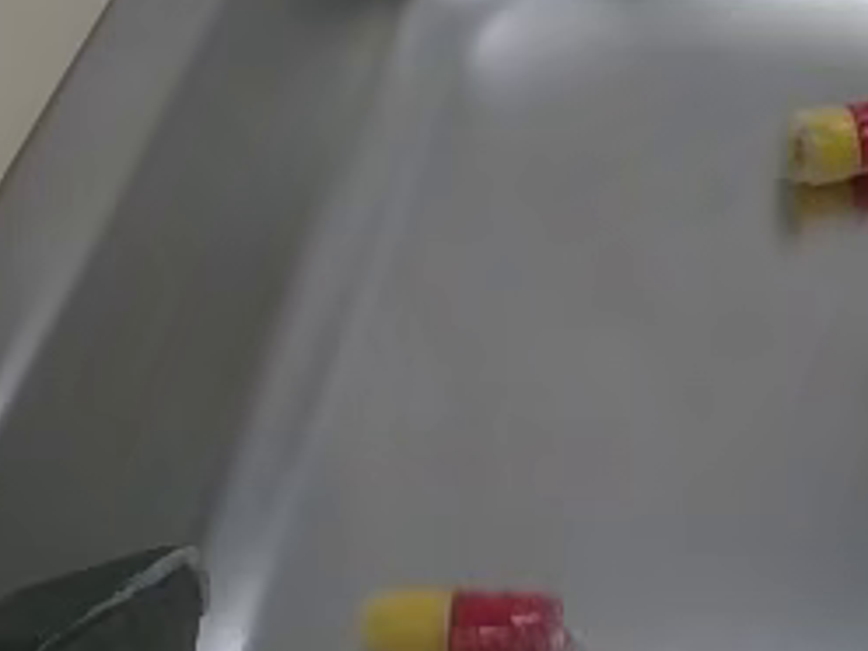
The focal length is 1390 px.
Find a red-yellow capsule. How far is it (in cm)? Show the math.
Position in the image: (467, 638)
Edge pixels: (365, 645), (568, 645)
Size in the image = 568 − 365 = 203 px
Actual size ≈ 1.9 cm
Distance = focal length × actual size / size in the image = 1390 × 1.9 / 203 = 13.0 cm
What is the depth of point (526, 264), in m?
0.158
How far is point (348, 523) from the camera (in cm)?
13.7
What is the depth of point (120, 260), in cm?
13.5
